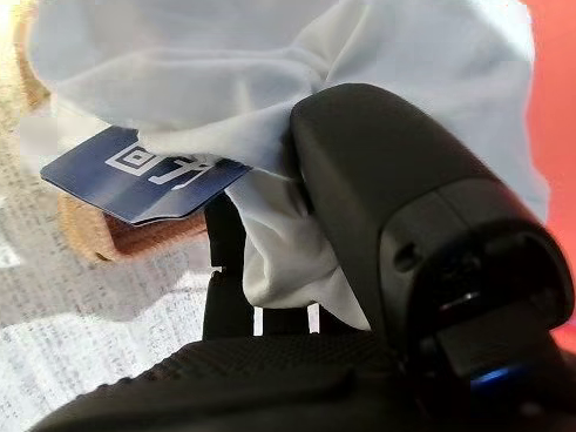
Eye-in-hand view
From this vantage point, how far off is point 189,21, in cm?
10.3
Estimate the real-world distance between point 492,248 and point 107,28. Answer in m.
0.115
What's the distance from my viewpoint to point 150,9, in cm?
10.3
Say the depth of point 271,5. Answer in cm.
10.5
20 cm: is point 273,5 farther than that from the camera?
no
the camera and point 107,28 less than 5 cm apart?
no
